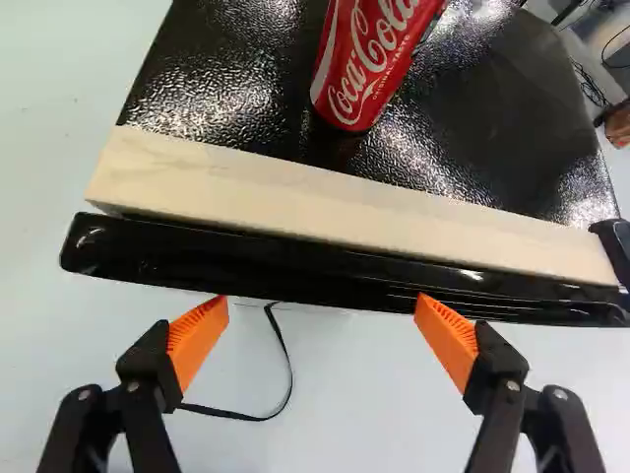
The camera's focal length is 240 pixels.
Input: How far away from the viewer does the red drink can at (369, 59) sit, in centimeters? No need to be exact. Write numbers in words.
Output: Sixteen centimetres.
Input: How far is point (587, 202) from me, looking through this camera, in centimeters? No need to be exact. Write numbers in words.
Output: Twenty-five centimetres.
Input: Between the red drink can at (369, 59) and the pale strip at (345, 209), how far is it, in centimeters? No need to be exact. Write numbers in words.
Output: Ten centimetres.
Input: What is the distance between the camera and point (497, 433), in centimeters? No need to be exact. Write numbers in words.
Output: Nine centimetres.
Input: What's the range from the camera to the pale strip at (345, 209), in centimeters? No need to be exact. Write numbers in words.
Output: Seventeen centimetres.
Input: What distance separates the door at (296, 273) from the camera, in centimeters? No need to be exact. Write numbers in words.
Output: Sixteen centimetres.
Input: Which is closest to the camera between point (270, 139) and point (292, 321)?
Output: Point (270, 139).
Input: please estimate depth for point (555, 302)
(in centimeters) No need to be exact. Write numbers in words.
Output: Twenty centimetres.
